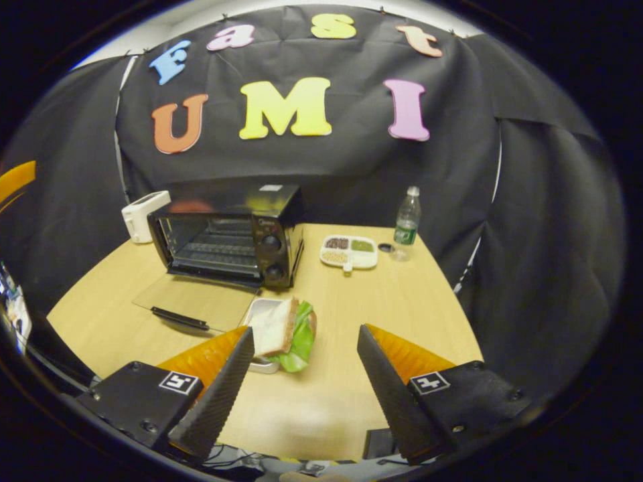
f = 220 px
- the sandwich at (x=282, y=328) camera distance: 240 millimetres
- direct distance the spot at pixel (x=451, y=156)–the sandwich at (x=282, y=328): 827 millimetres
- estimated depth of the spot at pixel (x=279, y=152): 695 millimetres
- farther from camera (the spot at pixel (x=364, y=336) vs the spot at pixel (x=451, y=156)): the spot at pixel (x=451, y=156)
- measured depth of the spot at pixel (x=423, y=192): 712 millimetres
